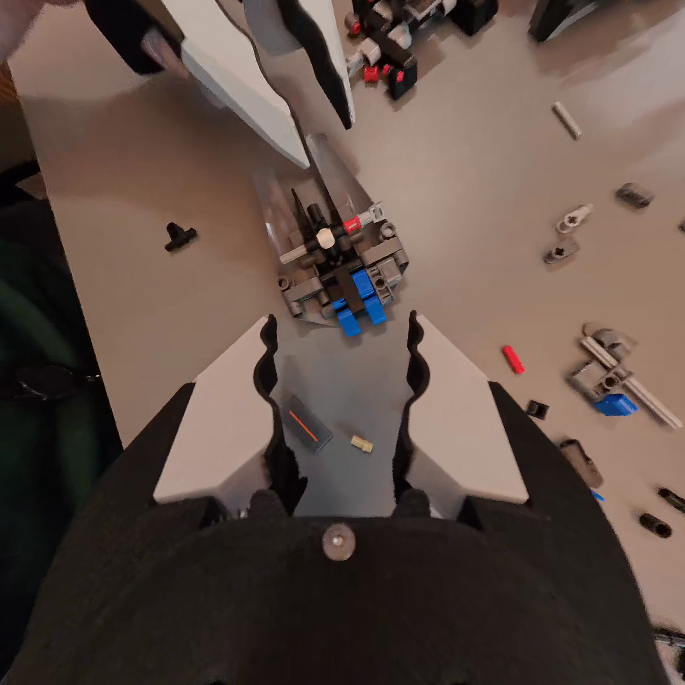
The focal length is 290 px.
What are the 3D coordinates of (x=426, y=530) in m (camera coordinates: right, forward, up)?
(0.015, 0.051, -0.033)

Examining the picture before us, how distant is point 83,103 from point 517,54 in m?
0.315

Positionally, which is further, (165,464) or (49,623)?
(165,464)

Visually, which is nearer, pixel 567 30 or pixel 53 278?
pixel 567 30

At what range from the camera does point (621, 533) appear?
14.0 cm

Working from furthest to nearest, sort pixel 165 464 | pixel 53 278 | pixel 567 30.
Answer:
pixel 53 278 > pixel 567 30 > pixel 165 464

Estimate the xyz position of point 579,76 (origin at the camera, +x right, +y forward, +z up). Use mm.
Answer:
(134, 163, 151)

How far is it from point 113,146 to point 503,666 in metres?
0.328

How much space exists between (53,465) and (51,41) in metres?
0.340

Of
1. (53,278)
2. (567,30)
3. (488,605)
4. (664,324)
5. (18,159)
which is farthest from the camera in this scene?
(18,159)

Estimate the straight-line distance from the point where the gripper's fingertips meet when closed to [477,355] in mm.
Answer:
78

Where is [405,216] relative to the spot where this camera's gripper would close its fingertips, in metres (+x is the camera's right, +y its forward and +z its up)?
(0.038, 0.022, 0.062)

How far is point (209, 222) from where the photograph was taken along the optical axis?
0.198m

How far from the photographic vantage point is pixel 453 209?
169 mm

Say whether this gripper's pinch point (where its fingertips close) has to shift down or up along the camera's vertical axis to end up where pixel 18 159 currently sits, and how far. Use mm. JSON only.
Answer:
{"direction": "up", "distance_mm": 188}

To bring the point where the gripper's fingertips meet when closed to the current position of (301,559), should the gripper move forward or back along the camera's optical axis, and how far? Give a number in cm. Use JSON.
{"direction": "back", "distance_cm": 10.5}

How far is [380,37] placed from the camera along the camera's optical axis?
17.3cm

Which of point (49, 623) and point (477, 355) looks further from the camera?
point (477, 355)

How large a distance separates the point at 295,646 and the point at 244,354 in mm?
78

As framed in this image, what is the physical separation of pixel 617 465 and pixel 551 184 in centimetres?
15.2

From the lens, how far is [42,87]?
23.6cm

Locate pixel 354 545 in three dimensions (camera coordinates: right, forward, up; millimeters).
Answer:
(2, 51, -36)

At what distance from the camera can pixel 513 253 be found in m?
0.161

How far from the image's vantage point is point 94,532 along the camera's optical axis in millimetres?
54

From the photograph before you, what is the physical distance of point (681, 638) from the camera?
0.130 metres

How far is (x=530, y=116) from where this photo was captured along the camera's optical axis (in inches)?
6.53

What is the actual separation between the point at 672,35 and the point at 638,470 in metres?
0.232
